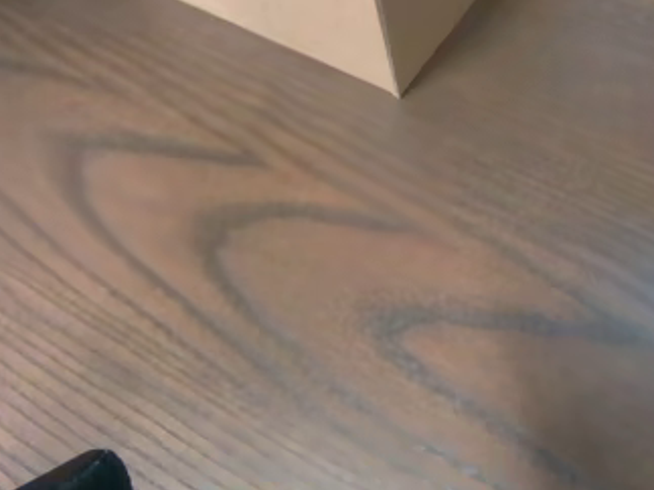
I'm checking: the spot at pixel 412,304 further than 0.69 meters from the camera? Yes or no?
no
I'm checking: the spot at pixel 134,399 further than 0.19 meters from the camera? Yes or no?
yes
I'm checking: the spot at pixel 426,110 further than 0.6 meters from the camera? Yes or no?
no
